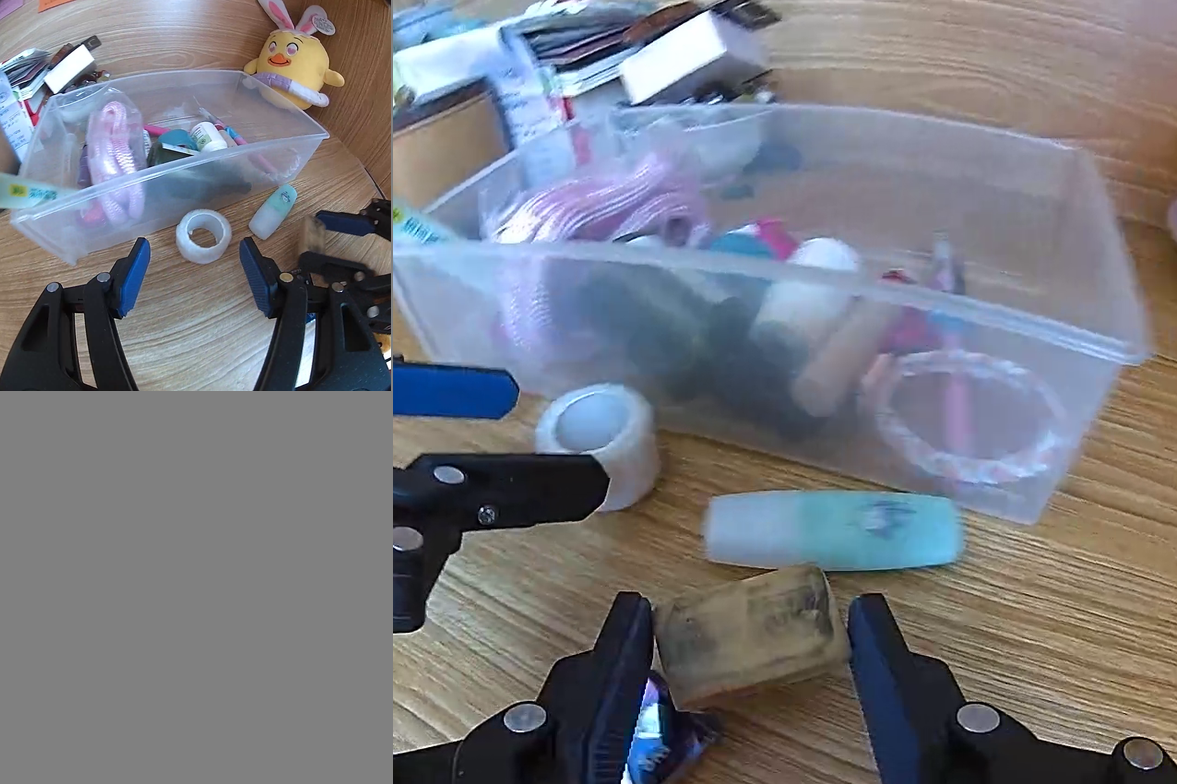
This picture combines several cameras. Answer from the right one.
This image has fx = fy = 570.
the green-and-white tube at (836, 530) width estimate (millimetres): 23
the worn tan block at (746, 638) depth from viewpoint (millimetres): 116
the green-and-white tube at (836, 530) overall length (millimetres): 74
